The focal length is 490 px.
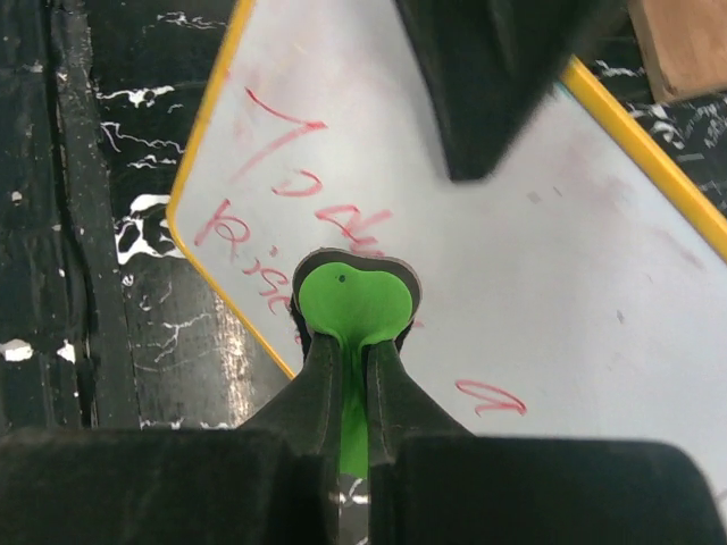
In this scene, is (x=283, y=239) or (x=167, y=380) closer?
(x=283, y=239)

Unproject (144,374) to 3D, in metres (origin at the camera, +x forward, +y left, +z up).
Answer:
(0.287, 0.128, -0.060)

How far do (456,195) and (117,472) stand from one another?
0.455 ft

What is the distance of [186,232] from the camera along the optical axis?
0.816 feet

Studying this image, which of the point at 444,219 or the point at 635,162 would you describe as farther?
the point at 444,219

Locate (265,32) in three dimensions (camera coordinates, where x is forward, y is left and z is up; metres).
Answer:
(0.176, 0.035, 0.086)

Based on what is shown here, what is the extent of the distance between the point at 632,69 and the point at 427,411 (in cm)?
31.3

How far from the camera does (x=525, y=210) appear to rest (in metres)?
0.15

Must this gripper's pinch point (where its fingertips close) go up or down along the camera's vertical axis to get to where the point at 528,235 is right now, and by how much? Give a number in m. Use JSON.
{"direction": "up", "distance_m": 0.030}

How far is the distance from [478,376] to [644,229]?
0.08 m

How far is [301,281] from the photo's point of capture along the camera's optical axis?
130 mm

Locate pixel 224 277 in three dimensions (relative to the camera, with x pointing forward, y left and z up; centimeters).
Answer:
(24.9, 7.0, -0.3)

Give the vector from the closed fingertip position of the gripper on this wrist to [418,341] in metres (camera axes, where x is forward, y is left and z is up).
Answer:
(0.043, -0.029, -0.008)

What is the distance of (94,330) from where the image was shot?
290 millimetres

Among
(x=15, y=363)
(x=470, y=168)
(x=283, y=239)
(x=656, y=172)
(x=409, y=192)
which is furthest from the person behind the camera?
(x=15, y=363)

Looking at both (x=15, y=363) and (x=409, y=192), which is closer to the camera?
(x=409, y=192)

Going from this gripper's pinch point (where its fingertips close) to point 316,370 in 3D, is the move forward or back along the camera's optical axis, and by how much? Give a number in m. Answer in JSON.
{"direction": "back", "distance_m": 0.041}

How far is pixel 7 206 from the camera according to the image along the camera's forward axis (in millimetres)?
289

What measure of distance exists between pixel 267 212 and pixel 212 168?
0.111 feet

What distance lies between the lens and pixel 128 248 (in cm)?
28.9

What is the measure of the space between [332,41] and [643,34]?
0.794 ft

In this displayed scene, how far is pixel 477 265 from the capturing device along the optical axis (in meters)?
0.16

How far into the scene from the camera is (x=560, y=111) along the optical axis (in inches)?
5.07

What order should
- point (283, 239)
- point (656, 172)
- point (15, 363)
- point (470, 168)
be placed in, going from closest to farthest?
1. point (656, 172)
2. point (470, 168)
3. point (283, 239)
4. point (15, 363)

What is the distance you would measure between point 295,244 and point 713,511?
0.613 ft

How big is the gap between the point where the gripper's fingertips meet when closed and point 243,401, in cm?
16.3

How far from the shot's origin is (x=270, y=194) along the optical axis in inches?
8.07
